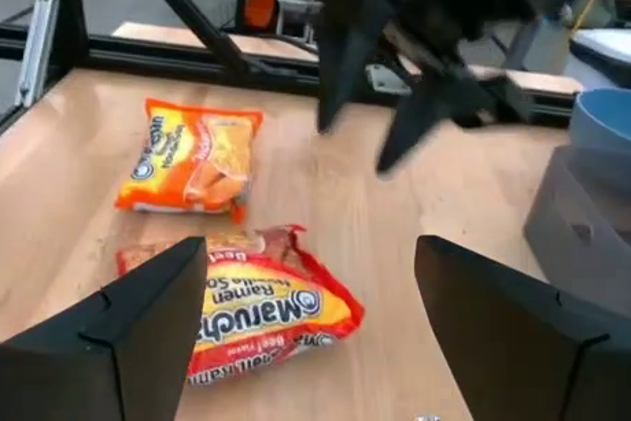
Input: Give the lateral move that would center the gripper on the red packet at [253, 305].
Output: Left: 1.9 cm.
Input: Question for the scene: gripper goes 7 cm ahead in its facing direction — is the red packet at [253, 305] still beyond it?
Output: Yes.
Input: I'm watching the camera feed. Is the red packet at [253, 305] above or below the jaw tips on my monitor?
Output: Below.
